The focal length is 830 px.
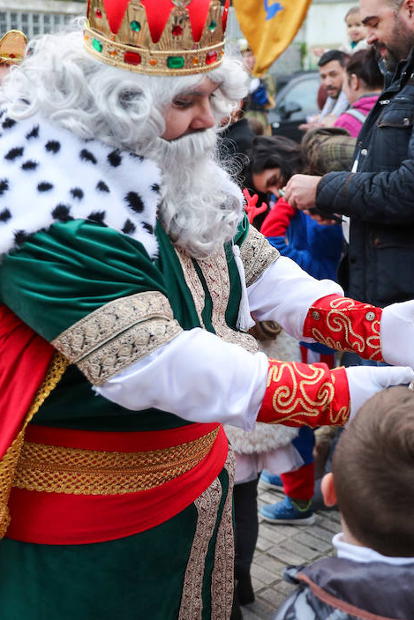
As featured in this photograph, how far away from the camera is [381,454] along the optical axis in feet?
4.09

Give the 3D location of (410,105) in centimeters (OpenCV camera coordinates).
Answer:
(80, -81, 322)

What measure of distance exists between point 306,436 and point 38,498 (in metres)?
2.03

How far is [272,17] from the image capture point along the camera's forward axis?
732cm

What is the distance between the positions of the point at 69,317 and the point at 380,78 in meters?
3.57

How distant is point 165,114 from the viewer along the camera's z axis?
1.77 m

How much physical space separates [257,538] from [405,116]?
184 cm

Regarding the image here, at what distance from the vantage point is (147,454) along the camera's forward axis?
1.87 metres

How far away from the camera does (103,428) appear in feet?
5.96

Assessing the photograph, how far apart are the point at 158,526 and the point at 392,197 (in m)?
1.73

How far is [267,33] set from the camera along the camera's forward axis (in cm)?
740

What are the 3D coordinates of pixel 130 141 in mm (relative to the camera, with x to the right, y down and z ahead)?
(-158, -350, 1729)

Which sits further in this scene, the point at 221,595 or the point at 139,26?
the point at 221,595

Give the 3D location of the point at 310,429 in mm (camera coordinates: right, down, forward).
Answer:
(464, 536, 3717)

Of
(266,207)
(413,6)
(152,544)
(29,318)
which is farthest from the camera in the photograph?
(266,207)

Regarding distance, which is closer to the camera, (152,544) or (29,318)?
(29,318)

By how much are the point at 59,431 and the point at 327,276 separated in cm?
250

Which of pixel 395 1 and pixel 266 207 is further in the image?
pixel 266 207

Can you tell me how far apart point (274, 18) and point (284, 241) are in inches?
164

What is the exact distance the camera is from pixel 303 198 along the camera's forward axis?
131 inches

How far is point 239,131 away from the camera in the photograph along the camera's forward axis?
503cm

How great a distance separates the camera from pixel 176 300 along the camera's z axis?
183 centimetres

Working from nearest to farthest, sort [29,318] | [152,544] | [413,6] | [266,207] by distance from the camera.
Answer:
1. [29,318]
2. [152,544]
3. [413,6]
4. [266,207]
